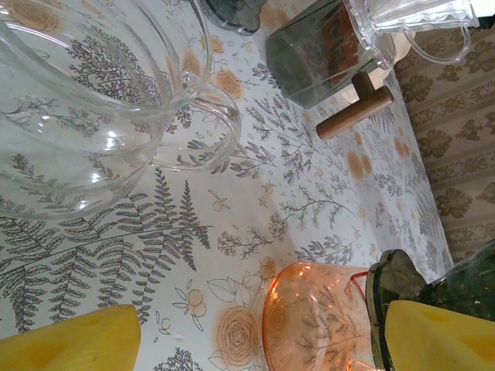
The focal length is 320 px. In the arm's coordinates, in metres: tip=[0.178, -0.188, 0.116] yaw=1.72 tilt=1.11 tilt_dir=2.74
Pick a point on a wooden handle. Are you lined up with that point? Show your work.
Wooden handle: pixel (373, 99)
Where the gripper would land if it went straight down: (109, 328)
Error right in the image: about 0.181 m
Error up in the image: about 0.204 m
Image right, in the arm's axes = (cos(yaw), sin(yaw)) = (cos(1.72), sin(1.72)) = (-0.149, 0.989)
Image up, in the arm's axes = (-sin(yaw), cos(yaw)) = (-0.989, -0.149)
Move = error right * image right + error up * image up = 0.181 * (-0.149, 0.989) + 0.204 * (-0.989, -0.149) = (-0.229, 0.149) m
New position = tip + move = (0.178, -0.188) + (-0.229, 0.149) = (-0.051, -0.039) m
Distance to move = sqrt((-0.229)^2 + 0.149^2) = 0.273 m
Lined up (within 0.02 m)? 0.273 >= 0.02, so no
